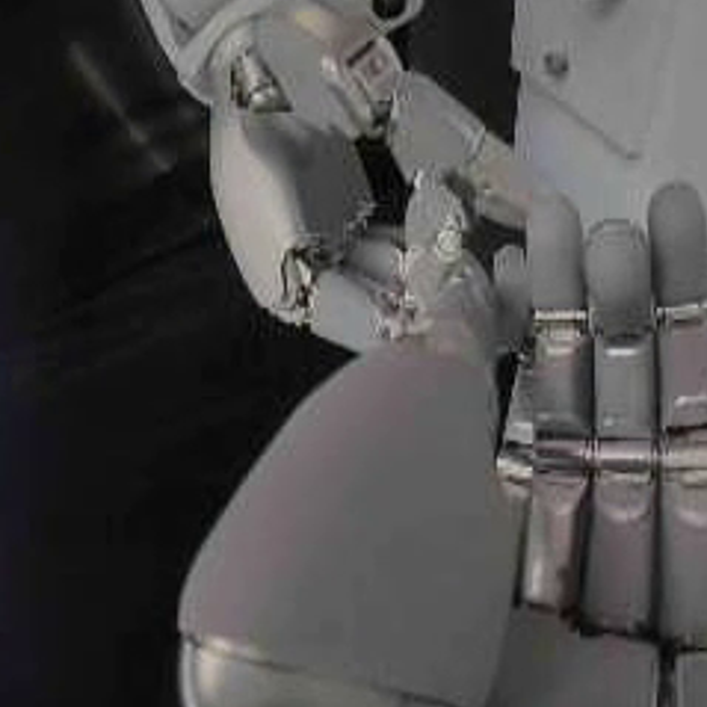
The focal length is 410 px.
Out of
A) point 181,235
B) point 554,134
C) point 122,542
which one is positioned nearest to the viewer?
point 554,134

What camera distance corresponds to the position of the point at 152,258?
1.700 metres

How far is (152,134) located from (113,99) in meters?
0.213

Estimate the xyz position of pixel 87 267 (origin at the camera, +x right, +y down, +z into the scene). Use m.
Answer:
(-1.176, -0.295, 1.593)

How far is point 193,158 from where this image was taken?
1.546m

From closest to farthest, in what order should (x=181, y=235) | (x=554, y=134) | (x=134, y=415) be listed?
(x=554, y=134) < (x=134, y=415) < (x=181, y=235)

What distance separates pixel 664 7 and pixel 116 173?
1784 mm

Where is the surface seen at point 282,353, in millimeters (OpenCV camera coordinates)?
(-212, -1, 1213)

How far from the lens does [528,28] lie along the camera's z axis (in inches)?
10.21

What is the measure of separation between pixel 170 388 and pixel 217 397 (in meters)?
0.176

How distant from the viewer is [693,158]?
0.155 metres

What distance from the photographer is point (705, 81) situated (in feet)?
0.437

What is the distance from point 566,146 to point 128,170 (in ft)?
5.521

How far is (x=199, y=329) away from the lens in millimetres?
1348

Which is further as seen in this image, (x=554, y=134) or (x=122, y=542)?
(x=122, y=542)

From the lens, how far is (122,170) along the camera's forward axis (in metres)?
1.467

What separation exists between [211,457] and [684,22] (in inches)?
41.35

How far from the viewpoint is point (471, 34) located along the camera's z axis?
38.9 centimetres

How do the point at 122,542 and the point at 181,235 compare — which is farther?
the point at 181,235

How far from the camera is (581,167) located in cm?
26.0

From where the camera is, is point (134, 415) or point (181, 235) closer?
point (134, 415)

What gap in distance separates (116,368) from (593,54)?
4.729ft

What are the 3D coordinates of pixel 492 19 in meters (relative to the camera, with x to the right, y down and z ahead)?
(0.126, -0.273, 0.339)
